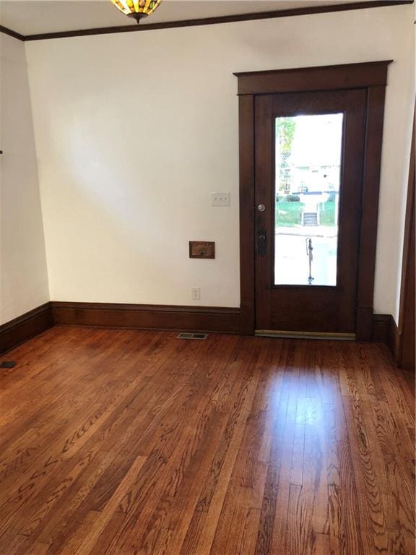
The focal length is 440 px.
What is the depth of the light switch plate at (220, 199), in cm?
383.0
